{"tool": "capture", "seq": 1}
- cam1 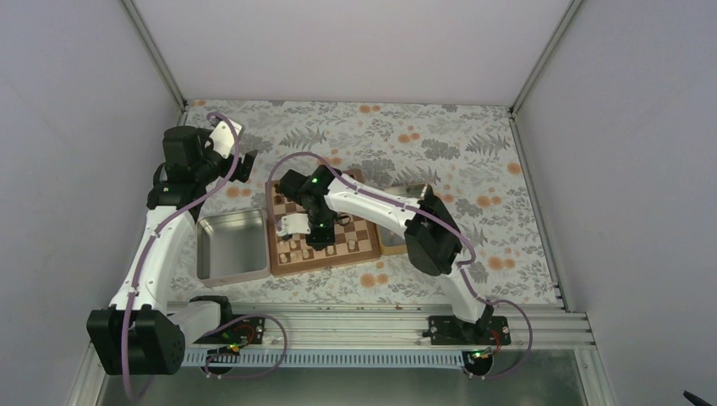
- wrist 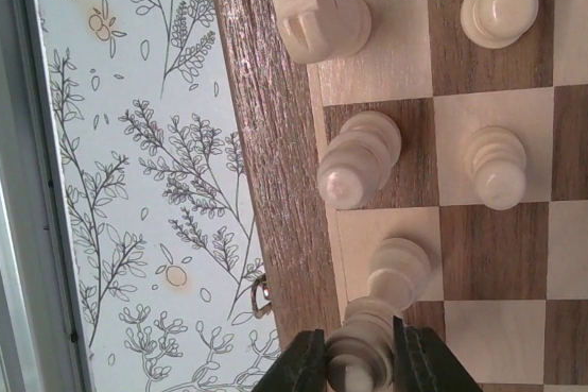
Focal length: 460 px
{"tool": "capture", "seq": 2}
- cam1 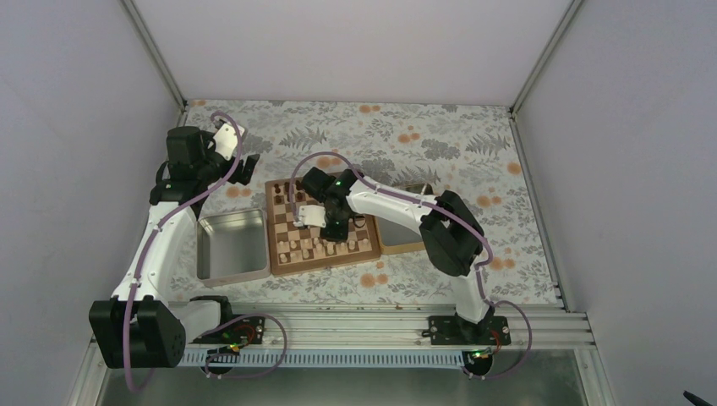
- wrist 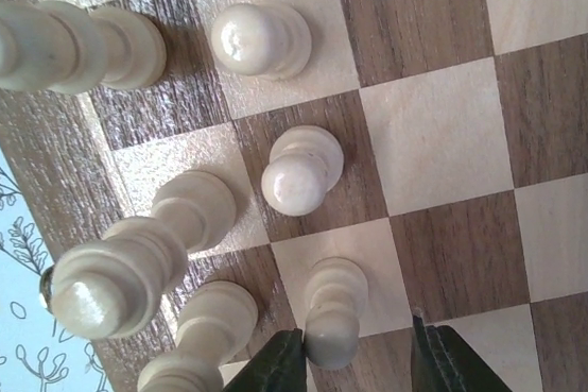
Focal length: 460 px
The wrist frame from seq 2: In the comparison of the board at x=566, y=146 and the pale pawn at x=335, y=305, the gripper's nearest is the pale pawn.
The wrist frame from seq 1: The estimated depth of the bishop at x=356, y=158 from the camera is nine centimetres.
